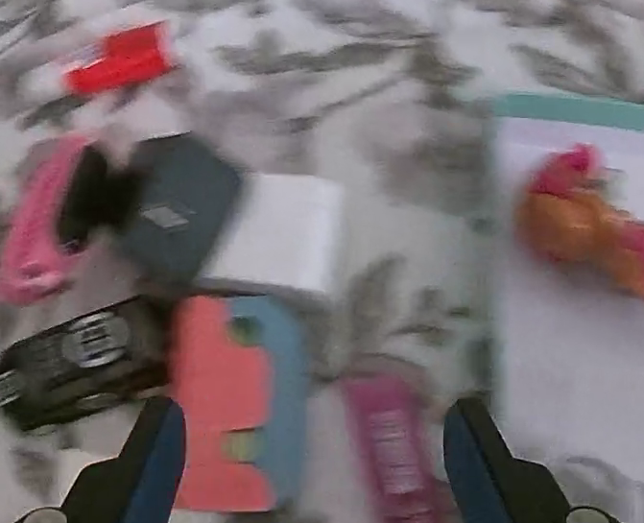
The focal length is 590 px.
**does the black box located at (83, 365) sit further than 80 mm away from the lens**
Yes.

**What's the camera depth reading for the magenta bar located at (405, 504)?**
170 mm.

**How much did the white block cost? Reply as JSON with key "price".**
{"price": "can't tell from the photo"}

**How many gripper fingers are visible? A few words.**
Two gripper fingers.

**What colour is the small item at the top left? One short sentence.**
It is red.

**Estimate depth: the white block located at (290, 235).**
191 mm.

